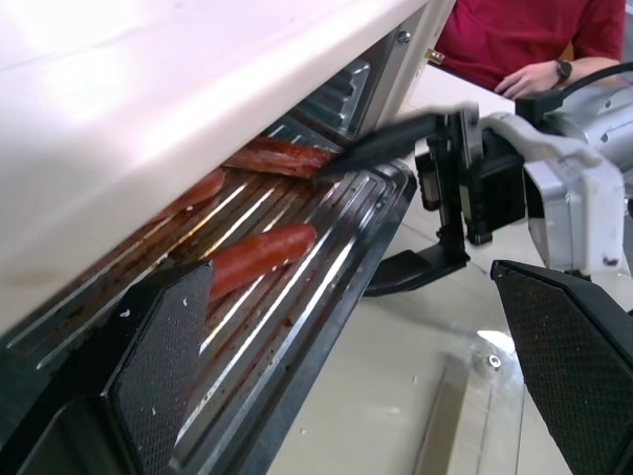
What depth does the camera see the spot at pixel x=371, y=127 at?
Somewhere near 27.3 centimetres.
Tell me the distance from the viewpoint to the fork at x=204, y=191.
I can't find the fork in this picture.
